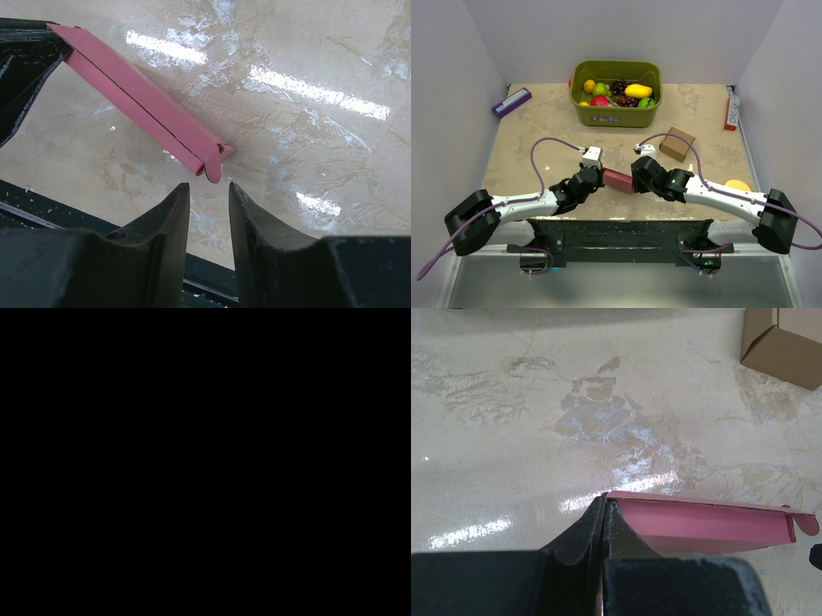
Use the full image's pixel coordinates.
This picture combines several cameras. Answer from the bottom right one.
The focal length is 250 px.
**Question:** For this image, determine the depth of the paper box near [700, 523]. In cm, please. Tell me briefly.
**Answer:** Along the camera's viewing axis, the paper box near [700, 523] is 15.3 centimeters out.

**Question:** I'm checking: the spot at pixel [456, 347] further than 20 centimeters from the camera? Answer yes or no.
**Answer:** yes

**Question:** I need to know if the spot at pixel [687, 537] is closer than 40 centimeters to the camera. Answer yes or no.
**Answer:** yes

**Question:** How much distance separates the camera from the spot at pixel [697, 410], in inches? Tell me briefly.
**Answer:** The depth of the spot at pixel [697, 410] is 11.2 inches.

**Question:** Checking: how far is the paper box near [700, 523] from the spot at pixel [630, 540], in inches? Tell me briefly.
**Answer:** Going straight from the paper box near [700, 523] to the spot at pixel [630, 540] covers 3.3 inches.

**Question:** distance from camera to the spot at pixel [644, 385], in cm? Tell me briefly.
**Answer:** From where the picture was taken, the spot at pixel [644, 385] is about 28.3 centimeters away.

